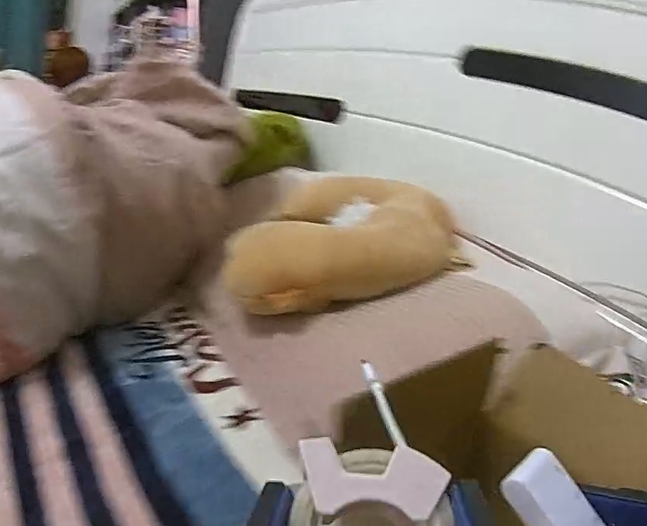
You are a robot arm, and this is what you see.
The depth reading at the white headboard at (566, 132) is 609 millimeters.
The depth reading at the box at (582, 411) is 277 millimeters.
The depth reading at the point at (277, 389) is 469 millimeters.
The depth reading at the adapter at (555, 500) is 141 millimeters.
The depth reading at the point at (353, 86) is 958 millimeters.
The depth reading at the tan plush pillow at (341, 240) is 549 millimeters.
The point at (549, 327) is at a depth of 478 millimeters.
